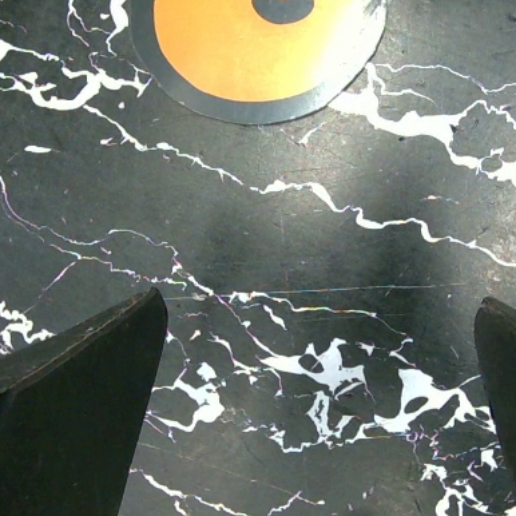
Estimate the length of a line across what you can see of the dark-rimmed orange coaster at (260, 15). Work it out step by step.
Physical size ≈ 9.2 cm
Edge pixels: (131, 21), (384, 21)
Apparent size = 384 - 131 = 253 px
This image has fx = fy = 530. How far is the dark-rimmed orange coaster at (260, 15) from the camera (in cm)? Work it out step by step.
Distance = focal length · physical size / apparent size = 530 · 9.2 / 253 = 19.3 cm
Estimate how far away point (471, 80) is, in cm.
18.3
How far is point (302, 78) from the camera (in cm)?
18.7
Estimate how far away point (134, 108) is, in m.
0.19
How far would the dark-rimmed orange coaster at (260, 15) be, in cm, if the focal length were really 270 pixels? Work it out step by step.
Distance = focal length · physical size / apparent size = 270 · 9.2 / 253 = 9.8 cm
